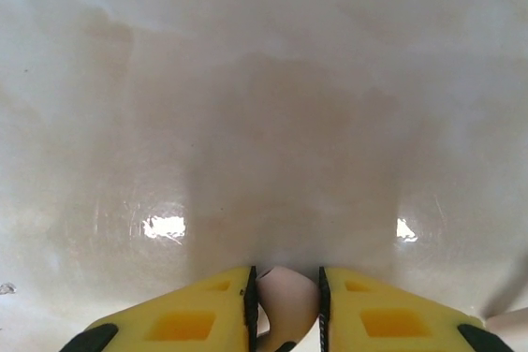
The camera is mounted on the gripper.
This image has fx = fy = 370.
The distance from the fingertips to the earbud seen at (x=286, y=300) is 7 mm.
